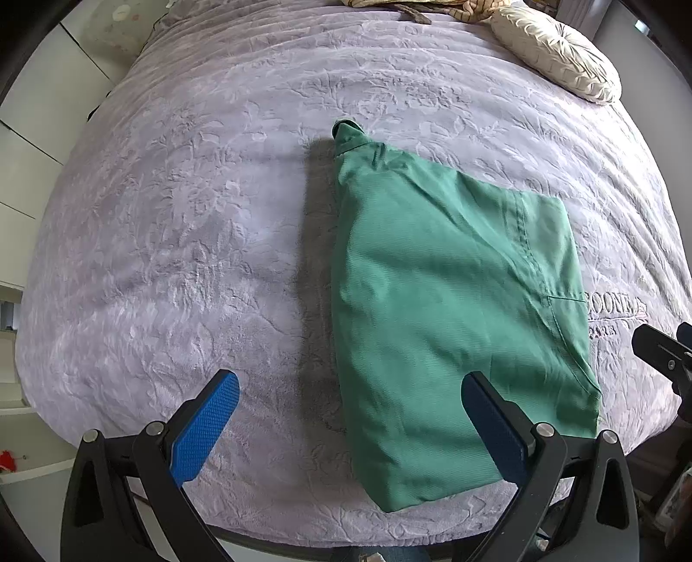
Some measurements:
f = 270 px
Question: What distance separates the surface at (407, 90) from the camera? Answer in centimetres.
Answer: 26.7

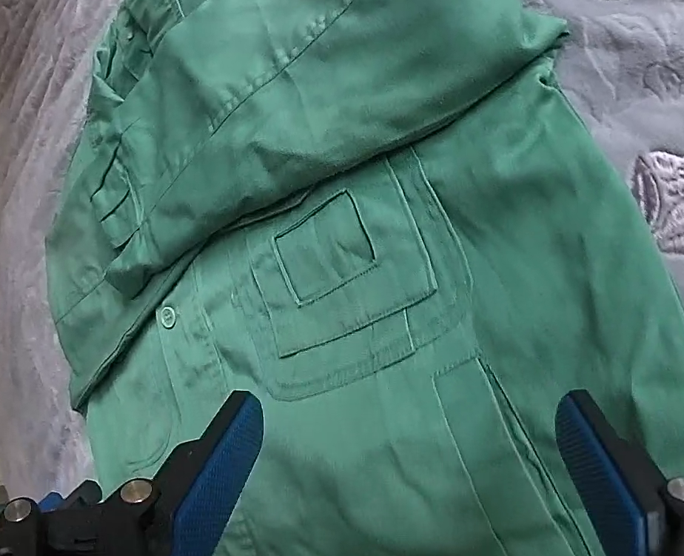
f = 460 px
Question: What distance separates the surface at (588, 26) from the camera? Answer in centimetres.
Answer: 16.5

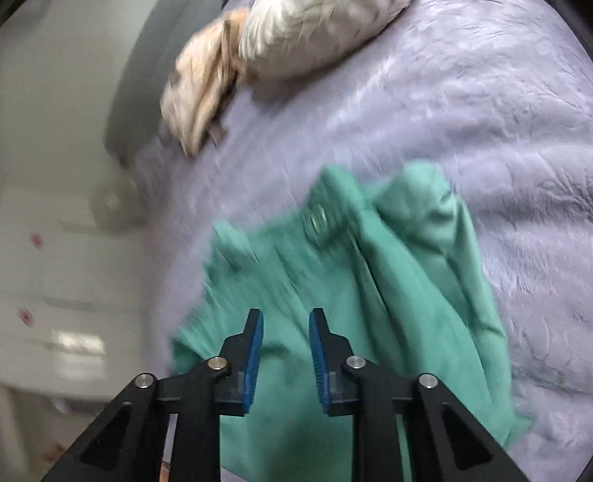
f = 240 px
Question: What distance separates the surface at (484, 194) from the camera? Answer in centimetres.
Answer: 13.7

